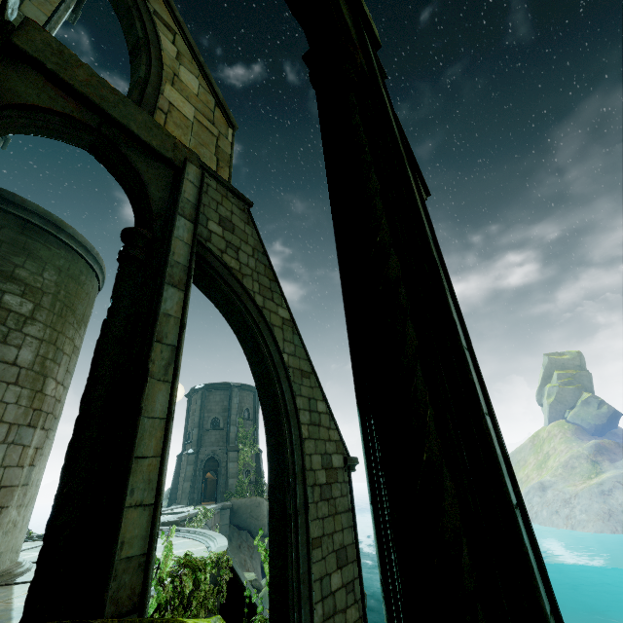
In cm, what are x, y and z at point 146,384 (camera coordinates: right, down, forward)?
(-224, 99, 424)

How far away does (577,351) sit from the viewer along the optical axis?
62406 millimetres

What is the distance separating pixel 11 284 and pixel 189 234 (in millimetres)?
4795

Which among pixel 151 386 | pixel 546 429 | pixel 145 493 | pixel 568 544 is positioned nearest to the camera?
pixel 145 493

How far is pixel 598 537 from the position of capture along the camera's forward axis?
94.0ft

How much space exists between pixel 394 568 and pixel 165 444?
349cm

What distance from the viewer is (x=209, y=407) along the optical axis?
28.7 m

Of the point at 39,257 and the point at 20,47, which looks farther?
the point at 39,257

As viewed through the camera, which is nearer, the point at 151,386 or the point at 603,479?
the point at 151,386

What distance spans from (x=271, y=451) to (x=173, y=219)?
4.93m

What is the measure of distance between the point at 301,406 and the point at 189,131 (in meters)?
6.58

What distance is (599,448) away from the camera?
39.1 m

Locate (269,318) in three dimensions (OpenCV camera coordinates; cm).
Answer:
(-96, 16, 703)

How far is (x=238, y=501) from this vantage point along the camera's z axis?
23547 mm

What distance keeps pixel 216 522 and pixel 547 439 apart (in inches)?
2319

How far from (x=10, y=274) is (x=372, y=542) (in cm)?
7137

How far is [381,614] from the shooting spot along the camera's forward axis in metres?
28.5

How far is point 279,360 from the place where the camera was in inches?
274

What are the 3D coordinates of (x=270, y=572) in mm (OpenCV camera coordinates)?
(-748, 4726, 5633)

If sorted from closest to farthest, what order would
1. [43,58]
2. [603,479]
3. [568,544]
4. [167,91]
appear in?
[43,58] < [167,91] < [568,544] < [603,479]

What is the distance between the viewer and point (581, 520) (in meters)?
31.1

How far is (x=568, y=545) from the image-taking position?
2978 centimetres

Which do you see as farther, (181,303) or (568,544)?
(568,544)
